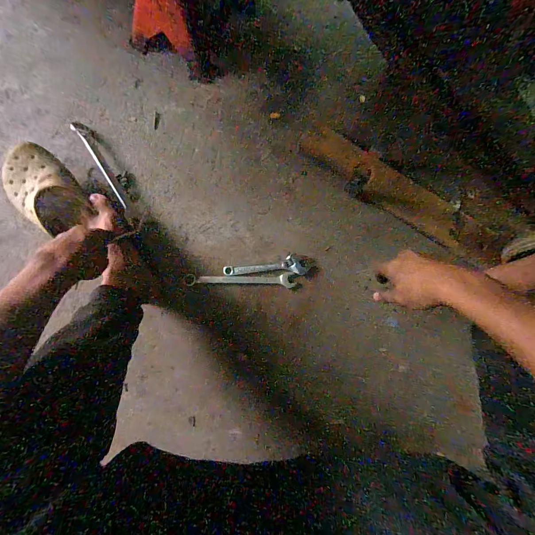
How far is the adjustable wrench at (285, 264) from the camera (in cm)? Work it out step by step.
Edge pixels: (223, 267), (311, 267)
Real span parallel to the image plane ≈ 15.5 cm
Span in the image = 311 − 223 = 88 px
Focal length ≈ 290 px
Distance from the camera = focal length × real span ÷ span in the image = 290 × 15.5 ÷ 88 = 51.1 cm
